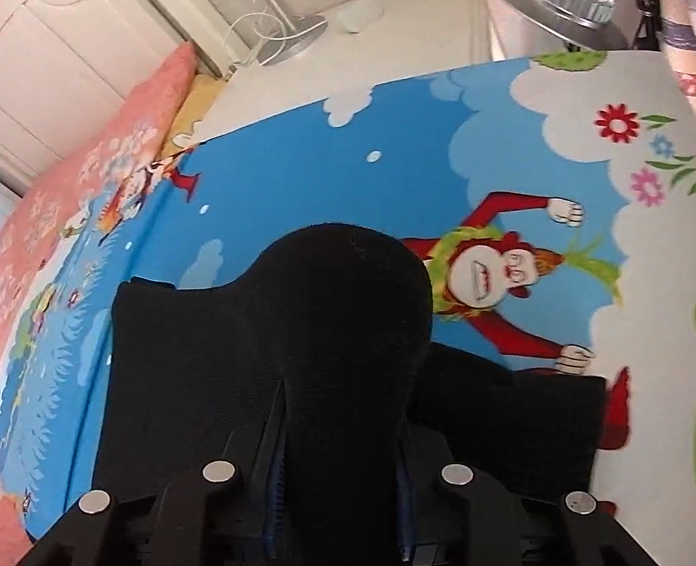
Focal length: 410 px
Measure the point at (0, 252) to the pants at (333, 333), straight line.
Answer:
184.4 centimeters
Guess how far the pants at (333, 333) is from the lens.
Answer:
9.9 centimeters
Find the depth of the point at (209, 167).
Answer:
47.8 centimeters
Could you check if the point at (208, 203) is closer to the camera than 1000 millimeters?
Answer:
Yes
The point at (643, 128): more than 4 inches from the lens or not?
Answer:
Yes
